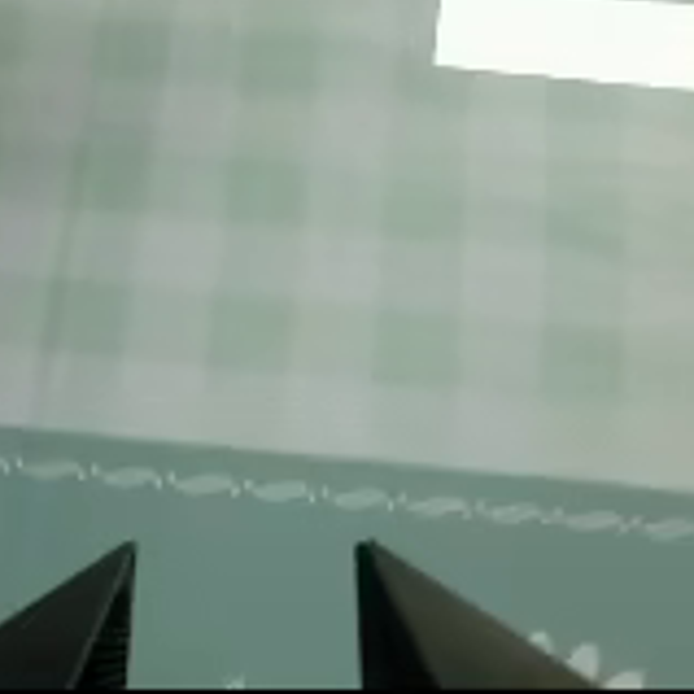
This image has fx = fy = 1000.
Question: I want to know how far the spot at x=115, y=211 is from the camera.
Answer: That's 501 millimetres.

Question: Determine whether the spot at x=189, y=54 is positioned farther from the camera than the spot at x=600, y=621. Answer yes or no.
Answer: yes

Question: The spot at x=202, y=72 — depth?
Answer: I'd estimate 535 millimetres.

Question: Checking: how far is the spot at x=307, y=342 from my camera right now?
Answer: Estimated at 483 millimetres.

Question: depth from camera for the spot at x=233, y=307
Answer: The depth is 487 millimetres.

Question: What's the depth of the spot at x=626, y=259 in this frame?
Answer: Close to 513 millimetres.

